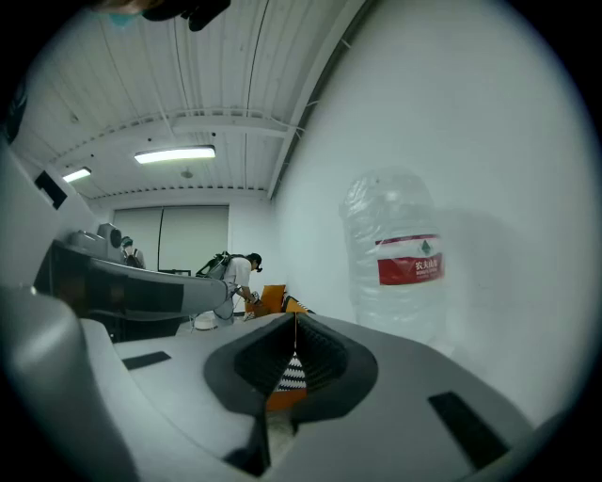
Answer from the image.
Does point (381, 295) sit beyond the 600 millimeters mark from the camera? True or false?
false
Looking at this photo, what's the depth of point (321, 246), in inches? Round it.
about 45 inches
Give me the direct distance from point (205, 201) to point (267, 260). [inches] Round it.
about 76 inches
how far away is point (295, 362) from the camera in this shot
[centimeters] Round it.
about 66 centimeters
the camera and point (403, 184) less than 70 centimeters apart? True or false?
true
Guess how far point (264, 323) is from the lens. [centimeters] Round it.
about 9 centimeters
